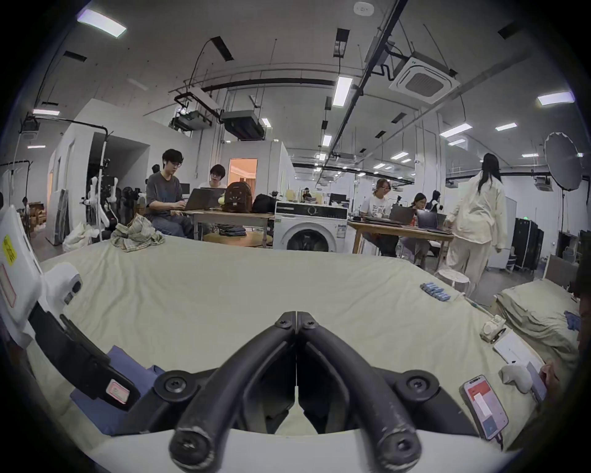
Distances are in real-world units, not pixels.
Straight-line distance, the spot at pixel column 403, row 134 to the spot at pixel column 225, row 309: 8.29 metres.
The nearer to the camera, of the spot at pixel column 411, row 174 and the spot at pixel column 270, row 291, is the spot at pixel column 270, row 291.
The range from the camera to the spot at pixel column 359, row 220 is 1.42 metres.
The z-distance from the camera to the spot at pixel column 403, row 134 is 5.58 metres.
The spot at pixel column 225, row 309 sits 0.40 metres from the camera.
Of the two, the spot at pixel column 421, row 366 and the spot at pixel column 195, row 225, the farther is the spot at pixel column 195, row 225.
